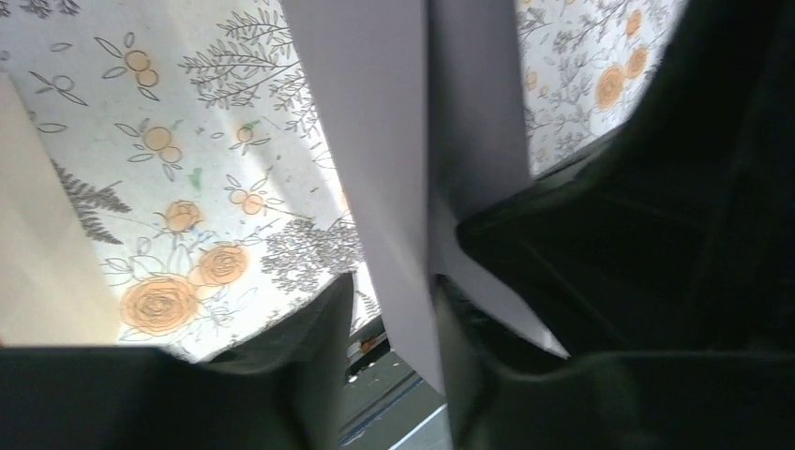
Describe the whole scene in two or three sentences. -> A pale surface printed with orange flowers and dark leafy sprigs fills the background, with a flat beige item at the left edge. A long, smooth greyish item crosses the middle, and a large black shape covers much of the right side. Dark, out-of-focus gripper fingers reach in from the bottom.
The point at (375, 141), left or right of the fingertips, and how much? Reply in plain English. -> Seen from the wrist camera, the point at (375, 141) is offset from the fingertips by 0.6cm to the left.
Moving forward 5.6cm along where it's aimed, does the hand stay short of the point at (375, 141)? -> No.
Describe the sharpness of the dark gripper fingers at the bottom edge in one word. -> Blurry
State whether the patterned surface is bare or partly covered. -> Partly covered
